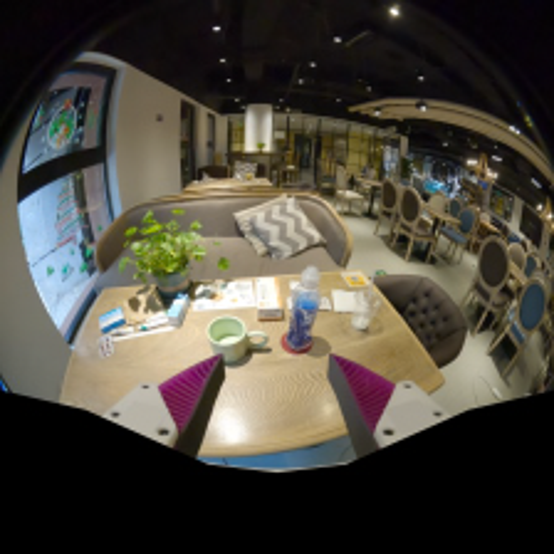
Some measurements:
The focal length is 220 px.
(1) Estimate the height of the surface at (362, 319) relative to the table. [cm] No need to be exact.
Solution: 4
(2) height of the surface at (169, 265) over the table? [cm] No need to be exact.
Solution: 16
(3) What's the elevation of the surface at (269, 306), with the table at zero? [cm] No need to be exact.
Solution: 5
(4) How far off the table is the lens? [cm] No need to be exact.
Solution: 49
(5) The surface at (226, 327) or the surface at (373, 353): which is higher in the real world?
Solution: surface at (226, 327)
